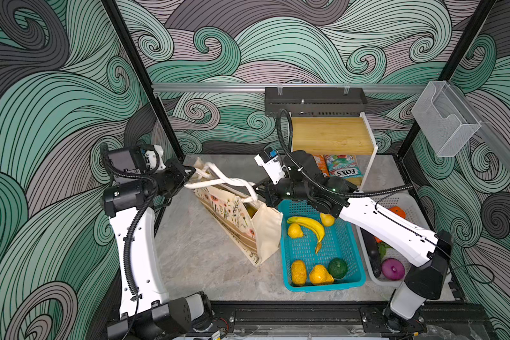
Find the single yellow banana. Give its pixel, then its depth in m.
(311, 224), 0.913 m
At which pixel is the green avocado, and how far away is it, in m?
(337, 268), 0.807 m
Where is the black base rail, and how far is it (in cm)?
(225, 318), 74.4 cm
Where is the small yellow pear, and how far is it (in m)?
(294, 230), 0.909 m
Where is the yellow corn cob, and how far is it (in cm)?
(299, 273), 79.9 cm
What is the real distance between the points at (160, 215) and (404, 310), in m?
1.002
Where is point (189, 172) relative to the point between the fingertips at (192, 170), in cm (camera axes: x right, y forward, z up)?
0.4, -3.4, -0.9
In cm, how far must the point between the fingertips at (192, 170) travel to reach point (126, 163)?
22.0
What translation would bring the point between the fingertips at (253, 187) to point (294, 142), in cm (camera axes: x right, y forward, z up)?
12.8, 13.1, 14.9
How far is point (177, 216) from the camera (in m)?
0.992
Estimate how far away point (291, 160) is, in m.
0.494
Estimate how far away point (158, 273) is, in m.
0.417
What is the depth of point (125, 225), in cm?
41.5
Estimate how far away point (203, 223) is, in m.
0.989
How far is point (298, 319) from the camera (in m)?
0.764
